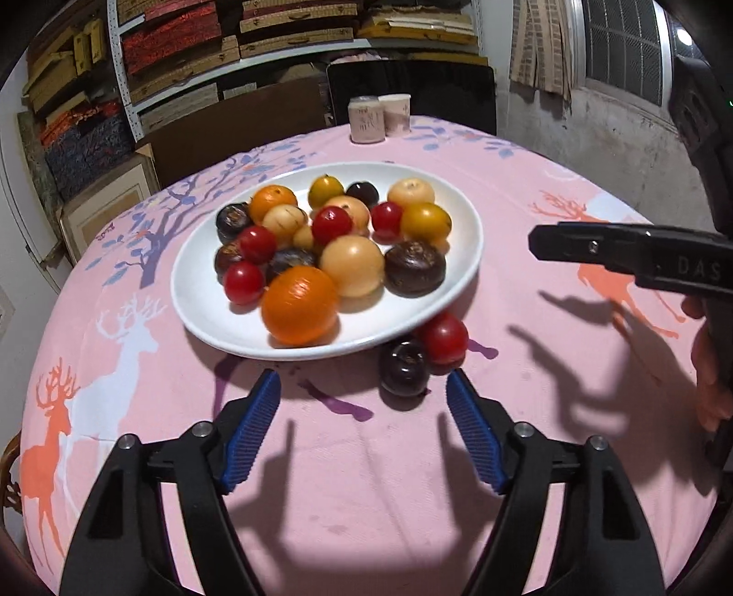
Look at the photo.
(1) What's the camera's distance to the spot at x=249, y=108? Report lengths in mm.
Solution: The camera is 976mm from the spot at x=249, y=108.
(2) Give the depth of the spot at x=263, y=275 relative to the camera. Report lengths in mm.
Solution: Close to 195mm.
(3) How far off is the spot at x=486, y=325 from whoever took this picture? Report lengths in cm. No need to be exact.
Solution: Depth: 17cm.
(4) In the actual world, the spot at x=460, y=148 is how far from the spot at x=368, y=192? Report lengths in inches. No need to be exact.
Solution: About 11in apart.
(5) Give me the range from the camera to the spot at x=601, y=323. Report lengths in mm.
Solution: Looks like 157mm.
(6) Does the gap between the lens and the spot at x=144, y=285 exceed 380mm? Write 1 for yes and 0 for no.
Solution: 0
